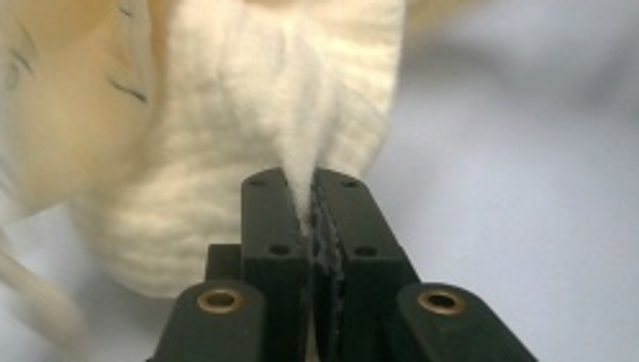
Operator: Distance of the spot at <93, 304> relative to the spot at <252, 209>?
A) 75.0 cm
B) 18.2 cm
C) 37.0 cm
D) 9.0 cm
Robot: D) 9.0 cm
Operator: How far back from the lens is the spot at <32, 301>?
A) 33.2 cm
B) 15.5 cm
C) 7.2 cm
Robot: B) 15.5 cm
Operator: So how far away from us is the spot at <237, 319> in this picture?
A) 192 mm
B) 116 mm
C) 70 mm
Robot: C) 70 mm
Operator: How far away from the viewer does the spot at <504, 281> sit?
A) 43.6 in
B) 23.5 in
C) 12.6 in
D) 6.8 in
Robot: D) 6.8 in
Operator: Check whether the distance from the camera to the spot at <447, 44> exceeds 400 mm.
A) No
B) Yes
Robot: A) No
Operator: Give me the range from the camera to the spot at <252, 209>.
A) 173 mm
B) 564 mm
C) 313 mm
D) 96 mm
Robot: D) 96 mm
